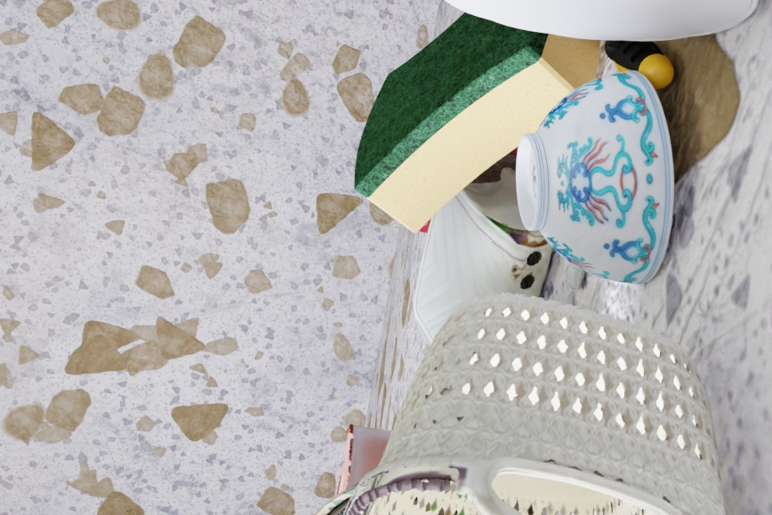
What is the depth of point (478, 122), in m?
0.739
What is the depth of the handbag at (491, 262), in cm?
83.0
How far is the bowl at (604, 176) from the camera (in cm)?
54.7
